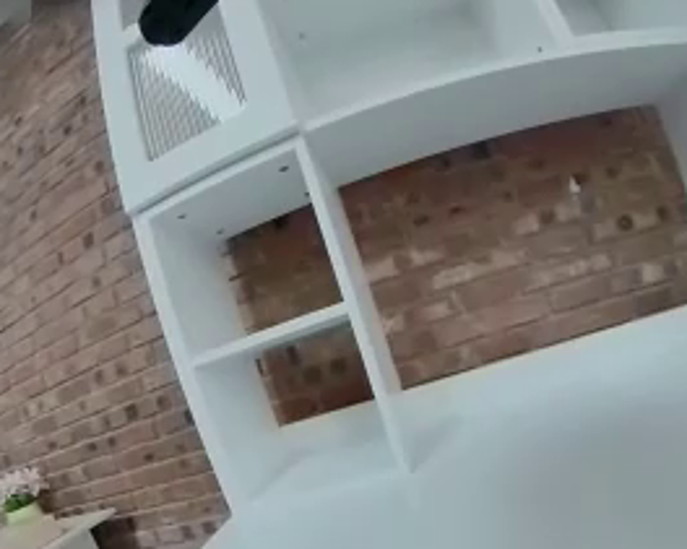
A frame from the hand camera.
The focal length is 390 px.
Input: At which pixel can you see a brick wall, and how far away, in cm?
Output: (6,323), 104.0 centimeters
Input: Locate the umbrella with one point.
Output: Can't see any umbrella
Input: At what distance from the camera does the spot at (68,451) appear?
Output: Approx. 95.1 centimeters
